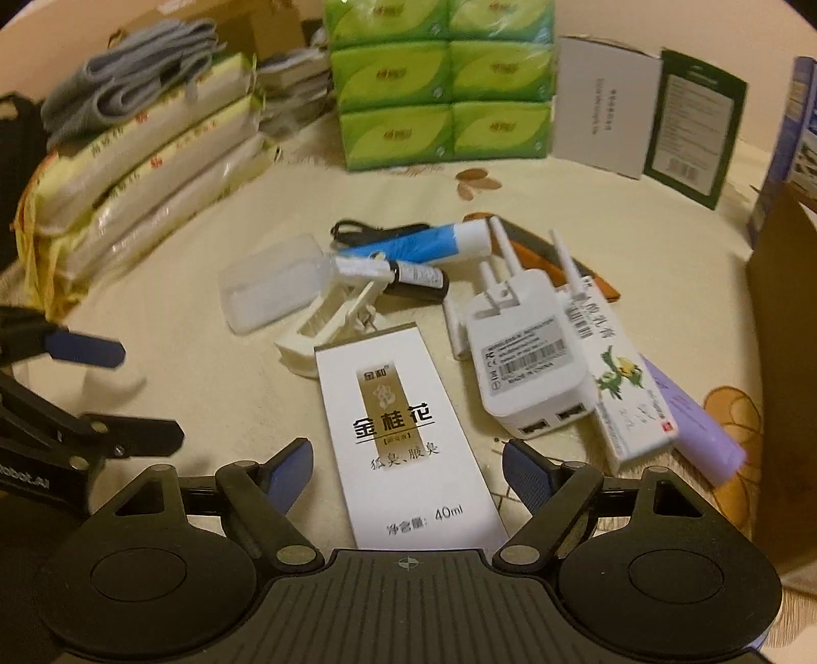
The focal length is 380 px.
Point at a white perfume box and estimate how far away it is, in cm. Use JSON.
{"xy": [403, 434], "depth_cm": 16.6}
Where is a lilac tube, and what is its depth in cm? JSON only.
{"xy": [700, 434], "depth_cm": 16.6}
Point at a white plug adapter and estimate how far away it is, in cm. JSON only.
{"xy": [526, 357], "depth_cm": 18.5}
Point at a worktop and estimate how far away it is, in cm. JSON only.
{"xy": [214, 387], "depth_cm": 23.4}
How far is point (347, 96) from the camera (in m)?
0.358
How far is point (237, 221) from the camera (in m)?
0.384
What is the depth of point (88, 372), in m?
0.247
